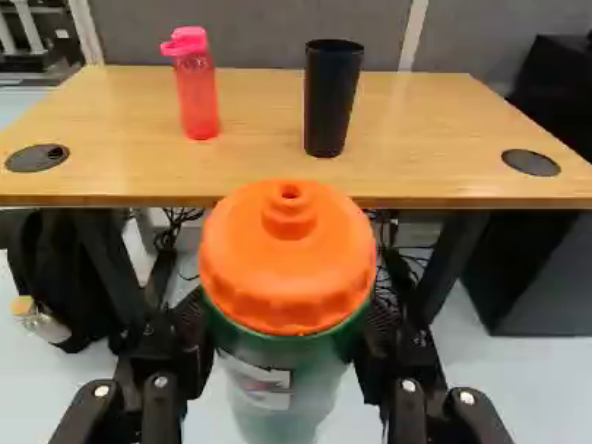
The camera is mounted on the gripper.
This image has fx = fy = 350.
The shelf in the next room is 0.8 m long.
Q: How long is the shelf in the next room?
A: The shelf in the next room is 0.8 m long.
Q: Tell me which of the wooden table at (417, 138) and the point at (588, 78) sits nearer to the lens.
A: wooden table at (417, 138)
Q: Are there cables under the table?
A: Yes, dark cables are visible under the table.
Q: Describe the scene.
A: A gripper holds a bottle in front of a wooden table in what looks like an office or lab. A pink bottle and a black tumbler stand on the table. Cables and a dark bag can be seen underneath, on a pale floor.
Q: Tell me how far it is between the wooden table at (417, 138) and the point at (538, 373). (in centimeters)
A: 85.5
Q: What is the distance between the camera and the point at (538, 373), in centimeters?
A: 103.2
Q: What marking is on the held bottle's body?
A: A whitish label-like patch
